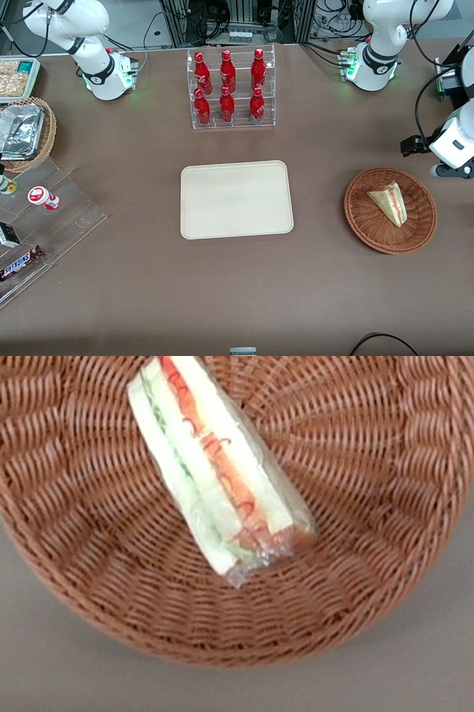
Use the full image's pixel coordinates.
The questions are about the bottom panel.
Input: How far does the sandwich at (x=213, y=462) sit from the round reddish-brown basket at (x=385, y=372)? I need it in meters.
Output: Somewhere around 0.138 meters.
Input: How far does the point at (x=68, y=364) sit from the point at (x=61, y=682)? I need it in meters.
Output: Somewhere around 0.231 meters.
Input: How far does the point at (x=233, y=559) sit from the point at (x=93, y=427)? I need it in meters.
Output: Somewhere around 0.161 meters.
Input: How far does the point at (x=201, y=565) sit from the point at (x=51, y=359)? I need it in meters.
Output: Somewhere around 0.160 meters.
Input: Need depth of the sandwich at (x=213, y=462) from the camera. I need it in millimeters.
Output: The depth is 351 millimeters.
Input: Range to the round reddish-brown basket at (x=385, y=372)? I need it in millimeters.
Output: About 414 millimeters.
